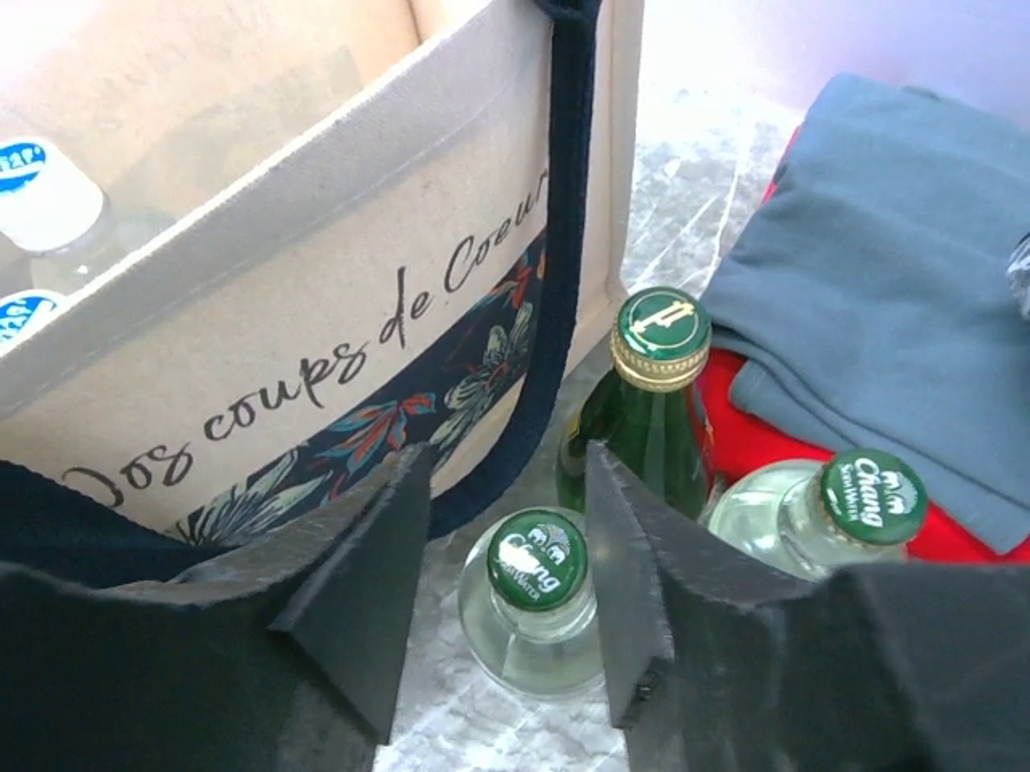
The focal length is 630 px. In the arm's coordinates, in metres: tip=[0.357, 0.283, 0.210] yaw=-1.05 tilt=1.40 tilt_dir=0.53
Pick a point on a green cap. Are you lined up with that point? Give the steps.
Green cap: at (538, 550)
Spot straight below the gripper: (518, 500)
Error right in the image ≈ 0.005 m
Error up in the image ≈ -0.014 m
Image right, in the arm's axes = (cos(yaw), sin(yaw)) = (cos(-1.05), sin(-1.05)) = (0.498, -0.867)
Image up, in the arm's axes = (-sin(yaw), cos(yaw)) = (0.867, 0.498)
Move = error right × image right + error up × image up = 0.005 × (0.498, -0.867) + (-0.014) × (0.867, 0.498) = (-0.010, -0.011) m
Target = tip + move = (0.357, 0.283) + (-0.010, -0.011) = (0.347, 0.272) m
Distance to move = √((-0.010)² + (-0.011)²) = 0.015 m
Lined up (within 0.02 m)? 0.015 < 0.02, so yes
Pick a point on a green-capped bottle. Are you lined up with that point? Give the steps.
Green-capped bottle: at (646, 409)
Spot straight below the gripper: (518, 500)
Error right in the image ≈ 0.037 m
Error up in the image ≈ 0.033 m
Image right, in the arm's axes = (cos(yaw), sin(yaw)) = (cos(-1.05), sin(-1.05)) = (0.498, -0.867)
Image up, in the arm's axes = (-sin(yaw), cos(yaw)) = (0.867, 0.498)
Move = error right × image right + error up × image up = 0.037 × (0.498, -0.867) + 0.033 × (0.867, 0.498) = (0.047, -0.016) m
Target = tip + move = (0.357, 0.283) + (0.047, -0.016) = (0.404, 0.267) m
Distance to move = √(0.047² + (-0.016)²) = 0.050 m
Lined up (within 0.02 m)? 0.050 ≥ 0.02, so no
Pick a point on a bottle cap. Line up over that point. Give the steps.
Bottle cap: at (663, 328)
Spot straight below the gripper: (518, 500)
Error right in the image ≈ 0.041 m
Error up in the image ≈ 0.040 m
Image right, in the arm's axes = (cos(yaw), sin(yaw)) = (cos(-1.05), sin(-1.05)) = (0.498, -0.867)
Image up, in the arm's axes = (-sin(yaw), cos(yaw)) = (0.867, 0.498)
Move = error right × image right + error up × image up = 0.041 × (0.498, -0.867) + 0.040 × (0.867, 0.498) = (0.055, -0.016) m
Target = tip + move = (0.357, 0.283) + (0.055, -0.016) = (0.412, 0.267) m
Distance to move = √(0.055² + (-0.016)²) = 0.057 m
Lined up before the move (within 0.02 m)? 0.057 ≥ 0.02, so no
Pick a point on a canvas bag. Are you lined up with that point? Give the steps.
Canvas bag: at (341, 312)
Spot straight below the gripper: (518, 500)
Error right in the image ≈ -0.045 m
Error up in the image ≈ 0.042 m
Image right, in the arm's axes = (cos(yaw), sin(yaw)) = (cos(-1.05), sin(-1.05)) = (0.498, -0.867)
Image up, in the arm's axes = (-sin(yaw), cos(yaw)) = (0.867, 0.498)
Move = error right × image right + error up × image up = -0.045 × (0.498, -0.867) + 0.042 × (0.867, 0.498) = (0.014, 0.060) m
Target = tip + move = (0.357, 0.283) + (0.014, 0.060) = (0.371, 0.343) m
Distance to move = √(0.014² + 0.060²) = 0.062 m
Lined up (within 0.02 m)? 0.062 ≥ 0.02, so no
